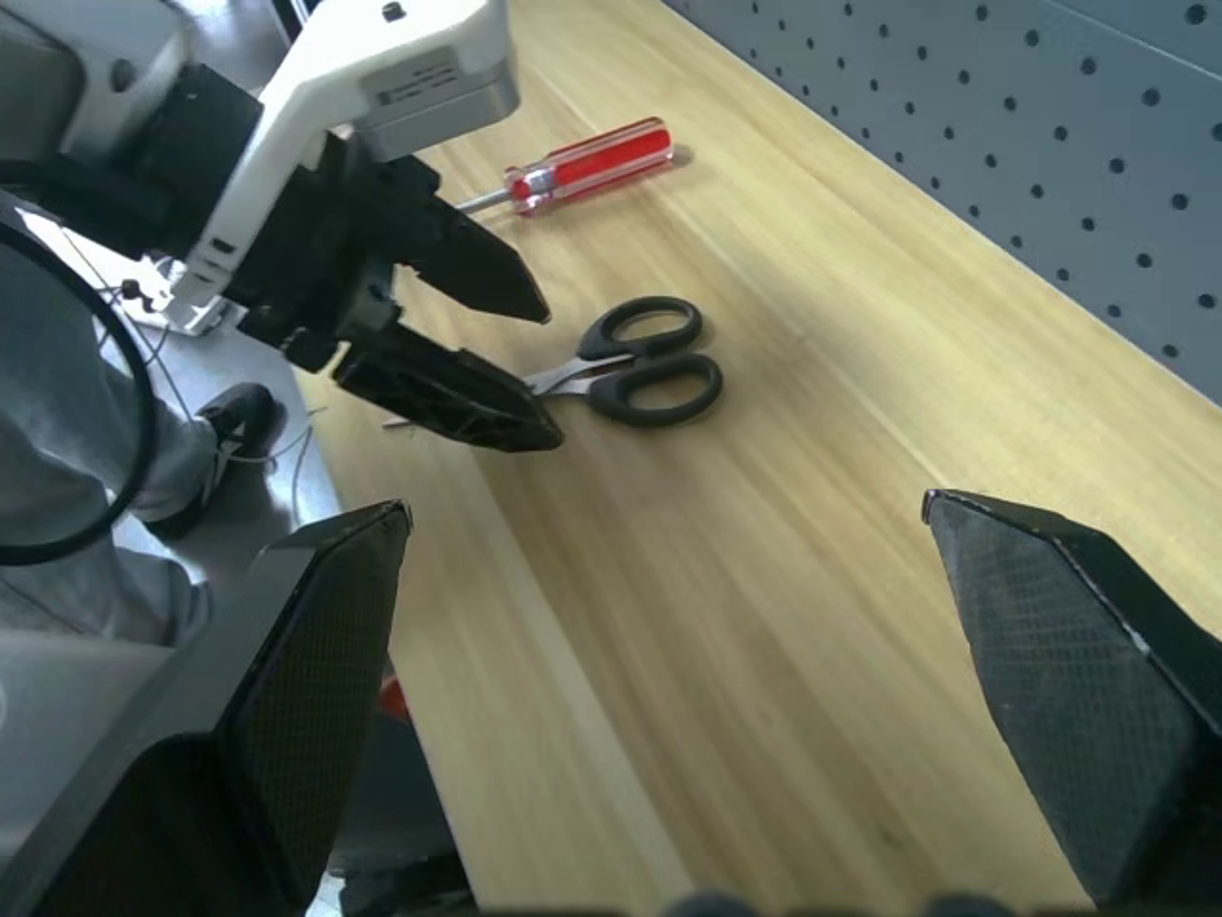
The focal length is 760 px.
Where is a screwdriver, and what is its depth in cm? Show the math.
Position in the image: (613, 157)
Edge pixels: (557, 151), (574, 198)
Apparent span = √((574 − 557)² + (198 − 151)²) = 50 px
Actual span ≈ 2.3 cm
Distance = focal length × actual span / apparent span = 760 × 2.3 / 50 = 35.0 cm
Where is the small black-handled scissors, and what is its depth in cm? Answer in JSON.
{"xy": [642, 358], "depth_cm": 30.2}
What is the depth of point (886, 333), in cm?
29.5
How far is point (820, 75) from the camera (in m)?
0.373
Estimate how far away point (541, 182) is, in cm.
36.2
